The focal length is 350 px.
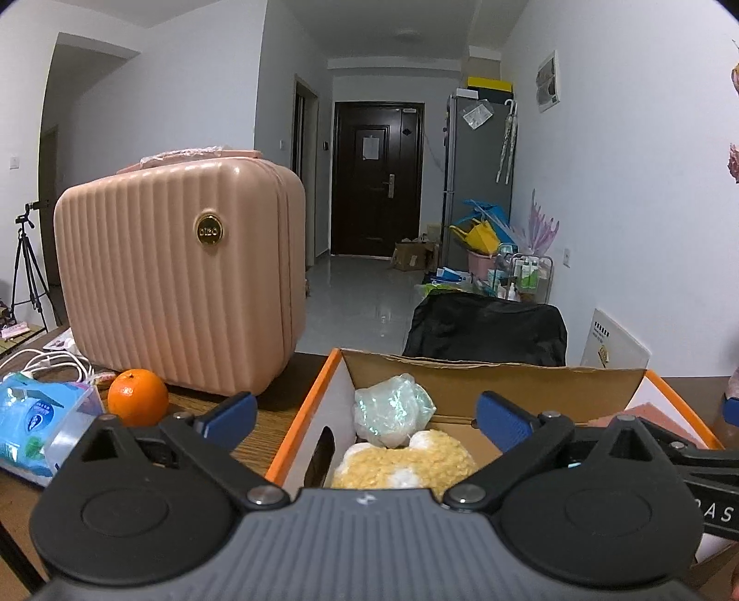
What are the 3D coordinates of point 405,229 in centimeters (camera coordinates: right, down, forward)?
(49.8, -107.6, 454.1)

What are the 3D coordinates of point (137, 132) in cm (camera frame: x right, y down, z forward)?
(-205.7, -157.3, 227.5)

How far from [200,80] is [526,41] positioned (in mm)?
2569

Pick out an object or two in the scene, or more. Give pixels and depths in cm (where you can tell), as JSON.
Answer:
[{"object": "yellow plush toy", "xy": [402, 463], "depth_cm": 19.4}, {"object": "orange-rimmed cardboard box", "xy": [490, 370], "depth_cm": 29.4}, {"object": "pink ribbed suitcase", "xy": [179, 278], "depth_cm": 27.9}, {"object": "tissue pack", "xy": [36, 426]}]

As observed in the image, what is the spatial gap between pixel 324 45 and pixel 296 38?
31.45 inches

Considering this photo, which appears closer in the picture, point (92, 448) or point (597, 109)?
point (92, 448)

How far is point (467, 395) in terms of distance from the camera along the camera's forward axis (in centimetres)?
30.6

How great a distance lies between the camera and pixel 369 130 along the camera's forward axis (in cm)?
413.3

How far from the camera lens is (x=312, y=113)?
343.0 cm

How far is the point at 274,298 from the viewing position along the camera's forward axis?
0.311 metres

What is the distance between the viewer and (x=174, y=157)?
32.1 cm

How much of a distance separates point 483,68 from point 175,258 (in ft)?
12.068

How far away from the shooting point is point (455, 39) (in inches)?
110.18

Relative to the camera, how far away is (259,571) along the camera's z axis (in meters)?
0.038

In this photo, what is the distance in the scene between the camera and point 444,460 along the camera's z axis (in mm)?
203

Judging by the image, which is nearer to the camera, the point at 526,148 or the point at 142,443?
the point at 142,443

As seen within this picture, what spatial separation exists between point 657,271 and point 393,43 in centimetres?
375.0

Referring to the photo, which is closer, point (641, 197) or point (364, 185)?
point (641, 197)
